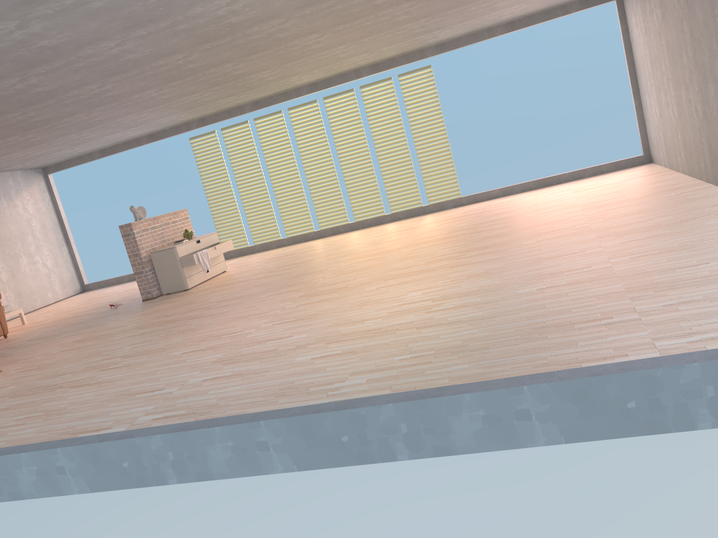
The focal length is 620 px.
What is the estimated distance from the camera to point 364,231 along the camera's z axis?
9841 mm

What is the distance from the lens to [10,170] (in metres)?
10.9

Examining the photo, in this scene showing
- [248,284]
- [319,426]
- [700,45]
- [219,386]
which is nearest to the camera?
[319,426]

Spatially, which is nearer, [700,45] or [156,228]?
[700,45]

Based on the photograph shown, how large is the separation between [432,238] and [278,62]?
2868 mm

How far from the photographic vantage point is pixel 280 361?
12.5ft

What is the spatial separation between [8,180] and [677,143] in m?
10.6

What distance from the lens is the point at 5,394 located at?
4.91 metres

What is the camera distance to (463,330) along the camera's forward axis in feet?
11.4

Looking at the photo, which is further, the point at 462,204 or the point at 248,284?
the point at 462,204

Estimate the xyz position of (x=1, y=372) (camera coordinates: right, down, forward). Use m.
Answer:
(-3.38, 0.98, 5.89)

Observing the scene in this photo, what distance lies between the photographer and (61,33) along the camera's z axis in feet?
14.7

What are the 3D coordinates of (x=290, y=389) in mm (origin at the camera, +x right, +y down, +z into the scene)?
(-357, 628, 3249)

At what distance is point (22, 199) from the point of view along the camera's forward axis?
11170mm

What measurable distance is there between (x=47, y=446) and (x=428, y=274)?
3.19 m

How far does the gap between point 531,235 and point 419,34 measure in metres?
3.75

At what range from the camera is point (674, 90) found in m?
6.70

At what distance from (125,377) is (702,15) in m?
5.44

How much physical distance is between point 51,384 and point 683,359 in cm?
445

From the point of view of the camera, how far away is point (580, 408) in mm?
2160

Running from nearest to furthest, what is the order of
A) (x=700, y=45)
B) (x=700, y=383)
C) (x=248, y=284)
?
(x=700, y=383) → (x=700, y=45) → (x=248, y=284)

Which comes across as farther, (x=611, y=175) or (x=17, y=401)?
(x=611, y=175)

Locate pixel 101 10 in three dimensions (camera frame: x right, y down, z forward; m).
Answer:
(-1.75, -1.76, 4.22)
